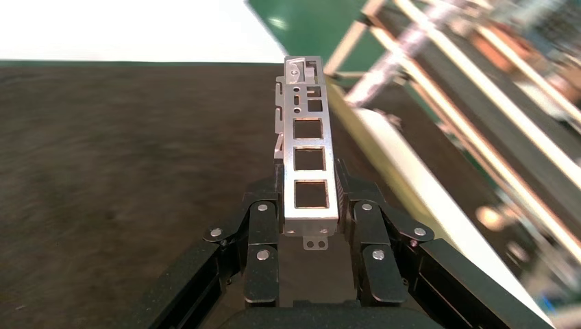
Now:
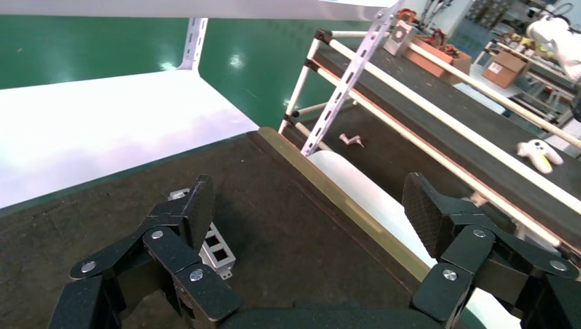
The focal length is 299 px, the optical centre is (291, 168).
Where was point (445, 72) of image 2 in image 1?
[512, 68]
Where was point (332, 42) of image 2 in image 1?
[401, 1]
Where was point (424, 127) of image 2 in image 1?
[482, 118]
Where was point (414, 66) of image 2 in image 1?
[478, 54]
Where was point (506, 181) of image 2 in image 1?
[565, 199]
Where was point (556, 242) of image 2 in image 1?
out of view
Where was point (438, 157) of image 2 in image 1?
[489, 155]
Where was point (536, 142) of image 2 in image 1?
out of view
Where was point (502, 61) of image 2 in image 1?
[570, 76]
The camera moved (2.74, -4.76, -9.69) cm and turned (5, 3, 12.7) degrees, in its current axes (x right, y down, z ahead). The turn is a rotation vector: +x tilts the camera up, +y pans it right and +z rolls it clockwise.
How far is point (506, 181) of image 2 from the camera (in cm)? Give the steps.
Match in image 1: (565, 199)
Lens distortion: small
With the camera's turn undone = (565, 199) rotated by (-5, -3, -12.7) degrees = (541, 166)
Disparity in x = 541 − 506 = 35 px
Pixels from centre = 541 − 291 = 250 px
Depth = (focal length × move right − pixels from centre × move ahead) / disparity = (299 × 2.74 − 250 × (-9.69)) / 35 = (819.26 − (-2422.5)) / 35 = 3241.76 / 35 = 92.6 cm
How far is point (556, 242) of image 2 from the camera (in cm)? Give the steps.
Match in image 1: out of view, so can't triangulate
Estimated depth ≈ 85.4 cm
